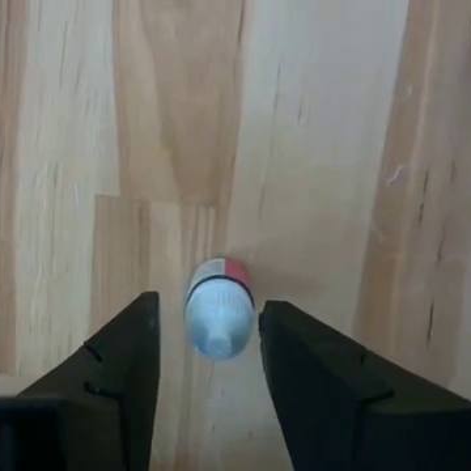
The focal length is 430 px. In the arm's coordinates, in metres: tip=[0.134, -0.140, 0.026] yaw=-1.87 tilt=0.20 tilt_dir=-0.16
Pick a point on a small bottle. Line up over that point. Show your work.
Small bottle: at (220, 302)
Spot straight below the gripper: (215, 314)
Error right in the picture ≈ 0.001 m
Error up in the picture ≈ 0.003 m
Picture right, in the arm's axes = (cos(yaw), sin(yaw)) = (cos(-1.87), sin(-1.87)) = (-0.295, -0.956)
Picture up, in the arm's axes = (-sin(yaw), cos(yaw)) = (0.956, -0.295)
Move = error right × picture right + error up × picture up = 0.001 × (-0.295, -0.956) + 0.003 × (0.956, -0.295) = (0.003, -0.002) m
Goal = tip + move = (0.134, -0.140) + (0.003, -0.002) = (0.137, -0.142) m
Distance to move = √(0.003² + (-0.002)²) = 0.004 m
Lined up to begin with (within 0.02 m)? 0.004 < 0.02, so yes
